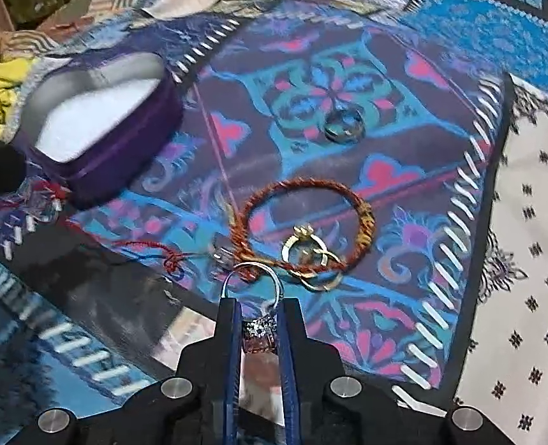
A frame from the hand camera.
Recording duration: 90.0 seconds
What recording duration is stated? The stated recording duration is 90.0 seconds.
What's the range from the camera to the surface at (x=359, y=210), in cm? 18.1 cm
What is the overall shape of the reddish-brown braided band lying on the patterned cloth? A rounded loop
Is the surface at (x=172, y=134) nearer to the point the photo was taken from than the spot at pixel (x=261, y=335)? No
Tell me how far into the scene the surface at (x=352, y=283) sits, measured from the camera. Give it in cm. 16.4 cm
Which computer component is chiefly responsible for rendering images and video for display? The graphics processing unit (GPU)
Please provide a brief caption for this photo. Gripper and jewellery on patterned fabric
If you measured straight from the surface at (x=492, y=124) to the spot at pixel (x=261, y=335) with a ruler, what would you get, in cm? 16.8 cm
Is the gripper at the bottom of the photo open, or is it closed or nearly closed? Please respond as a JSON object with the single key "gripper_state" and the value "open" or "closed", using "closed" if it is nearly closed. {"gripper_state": "closed"}
